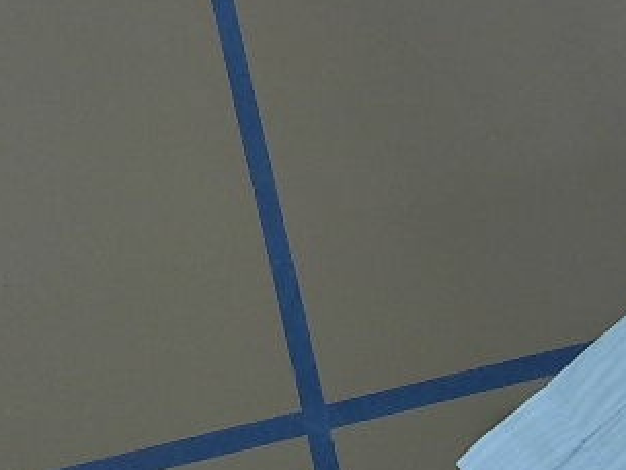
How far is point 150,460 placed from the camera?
39.0cm

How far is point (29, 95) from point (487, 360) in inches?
9.14

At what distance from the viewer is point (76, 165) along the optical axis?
1.385 ft

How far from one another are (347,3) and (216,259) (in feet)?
0.434

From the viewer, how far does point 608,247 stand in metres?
0.400

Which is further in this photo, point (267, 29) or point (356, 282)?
point (267, 29)

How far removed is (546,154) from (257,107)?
129 millimetres

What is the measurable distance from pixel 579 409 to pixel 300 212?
0.142m

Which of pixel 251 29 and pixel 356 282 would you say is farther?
pixel 251 29

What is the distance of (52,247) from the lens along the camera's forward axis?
0.414m

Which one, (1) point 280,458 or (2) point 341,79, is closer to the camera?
(1) point 280,458

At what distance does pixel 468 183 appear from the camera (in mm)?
410

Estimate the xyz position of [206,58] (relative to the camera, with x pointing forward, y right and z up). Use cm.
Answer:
(43.1, -4.8, 8.0)

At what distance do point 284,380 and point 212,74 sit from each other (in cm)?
14.0

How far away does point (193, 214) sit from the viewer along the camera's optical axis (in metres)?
0.414

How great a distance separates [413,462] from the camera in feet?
1.259

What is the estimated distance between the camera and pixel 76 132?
1.398 feet

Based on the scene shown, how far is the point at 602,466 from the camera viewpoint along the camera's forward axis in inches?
14.89

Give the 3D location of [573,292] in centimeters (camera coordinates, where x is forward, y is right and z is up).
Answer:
(39.7, 10.9, -2.4)

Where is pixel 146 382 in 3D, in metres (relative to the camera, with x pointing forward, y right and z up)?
(0.398, -0.068, -0.061)

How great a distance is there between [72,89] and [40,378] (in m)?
0.128
